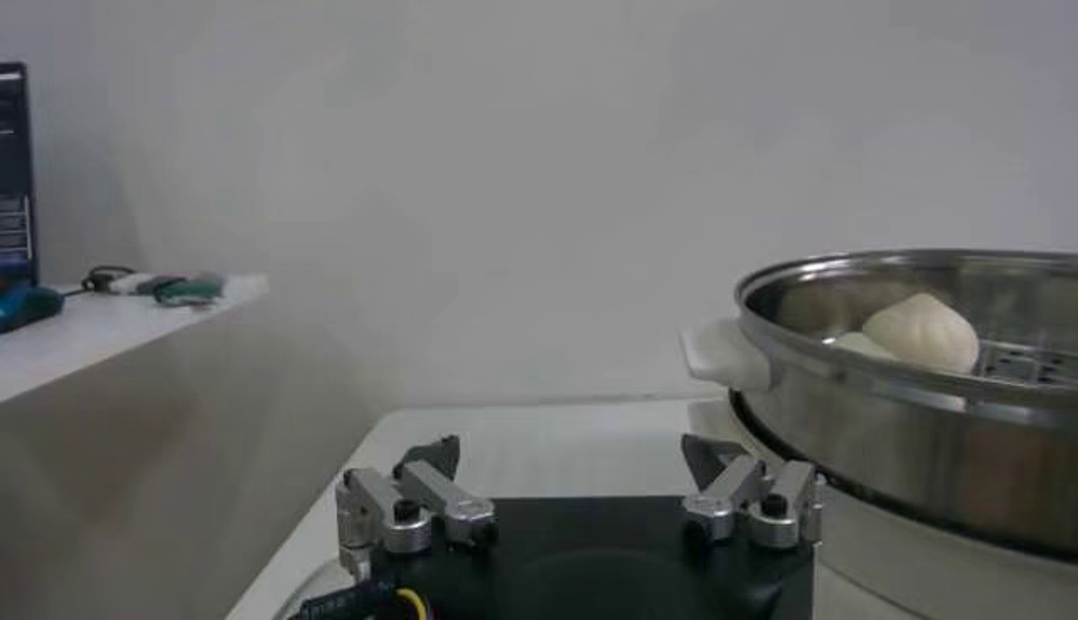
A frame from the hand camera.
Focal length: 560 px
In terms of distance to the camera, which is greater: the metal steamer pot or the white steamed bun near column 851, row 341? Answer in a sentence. The white steamed bun, it's more distant.
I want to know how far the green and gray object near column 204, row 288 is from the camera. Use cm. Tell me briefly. 52.4 centimeters, roughly.
